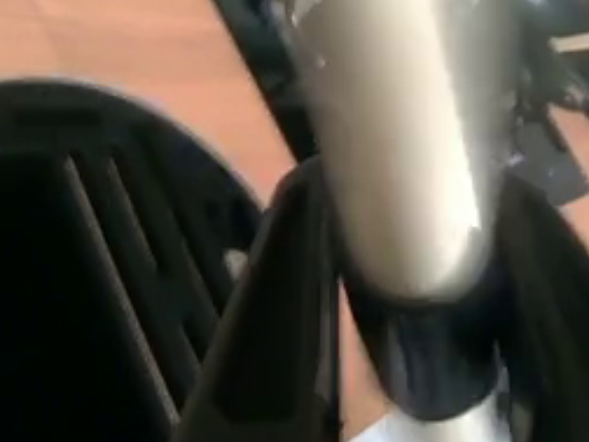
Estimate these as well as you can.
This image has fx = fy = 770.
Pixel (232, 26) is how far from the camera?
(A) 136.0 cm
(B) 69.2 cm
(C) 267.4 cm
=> (B) 69.2 cm
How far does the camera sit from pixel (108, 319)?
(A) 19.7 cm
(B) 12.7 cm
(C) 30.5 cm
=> (A) 19.7 cm
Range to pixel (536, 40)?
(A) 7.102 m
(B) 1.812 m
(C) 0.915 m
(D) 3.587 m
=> (C) 0.915 m
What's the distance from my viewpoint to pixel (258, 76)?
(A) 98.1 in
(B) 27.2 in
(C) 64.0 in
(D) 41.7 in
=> (B) 27.2 in
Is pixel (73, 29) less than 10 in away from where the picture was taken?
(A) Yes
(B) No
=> (B) No
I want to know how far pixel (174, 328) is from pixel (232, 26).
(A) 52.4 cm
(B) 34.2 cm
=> (A) 52.4 cm
